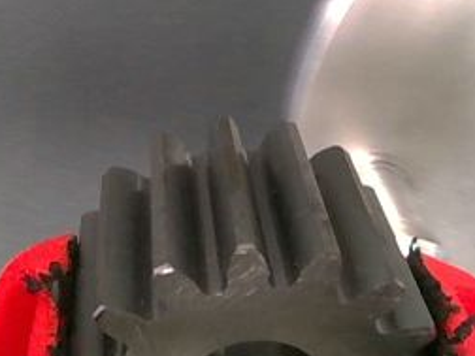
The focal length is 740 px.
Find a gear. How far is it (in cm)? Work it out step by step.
Location: (255, 324)
Edge pixels: (76, 294), (430, 316)
Size in the image = sqrt((430 - 76)**2 + (316 - 294)**2) = 355 px
Real size ~ 4.0 cm
Distance = focal length * real size / size in the image = 740 * 4.0 / 355 = 8.3 cm
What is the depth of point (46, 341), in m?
0.078
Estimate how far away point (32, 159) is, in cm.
15.6
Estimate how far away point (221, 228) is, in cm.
7.9
